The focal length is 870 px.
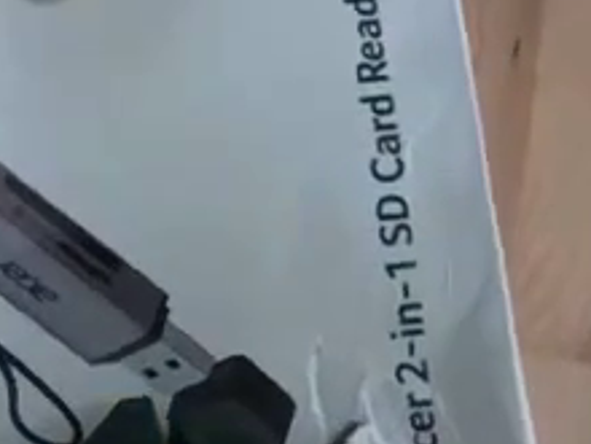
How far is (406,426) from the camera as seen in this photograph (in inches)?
4.30

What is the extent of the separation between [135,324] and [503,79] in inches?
2.59

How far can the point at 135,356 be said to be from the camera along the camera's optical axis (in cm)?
10.5

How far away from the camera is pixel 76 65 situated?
0.365ft

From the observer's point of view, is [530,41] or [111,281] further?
[530,41]

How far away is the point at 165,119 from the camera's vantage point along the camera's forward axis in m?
0.112

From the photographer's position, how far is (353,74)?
0.386ft

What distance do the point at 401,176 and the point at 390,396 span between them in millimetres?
27

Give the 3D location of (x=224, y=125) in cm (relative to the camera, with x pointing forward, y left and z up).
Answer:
(11.3, 0.9, 1.2)

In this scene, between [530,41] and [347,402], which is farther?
[530,41]

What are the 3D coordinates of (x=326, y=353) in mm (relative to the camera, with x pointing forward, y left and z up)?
(109, -3, -16)

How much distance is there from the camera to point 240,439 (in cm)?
9.2

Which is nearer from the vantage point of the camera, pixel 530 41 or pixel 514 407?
pixel 514 407

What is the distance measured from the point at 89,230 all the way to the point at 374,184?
3.6cm

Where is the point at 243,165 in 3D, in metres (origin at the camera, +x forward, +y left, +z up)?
(0.112, 0.007, 0.007)

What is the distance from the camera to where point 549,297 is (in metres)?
0.131

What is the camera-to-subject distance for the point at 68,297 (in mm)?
105

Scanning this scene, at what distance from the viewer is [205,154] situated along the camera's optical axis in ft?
0.367

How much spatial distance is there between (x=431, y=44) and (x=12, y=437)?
7.2 cm

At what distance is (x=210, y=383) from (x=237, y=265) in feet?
0.049

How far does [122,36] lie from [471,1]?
0.054 meters
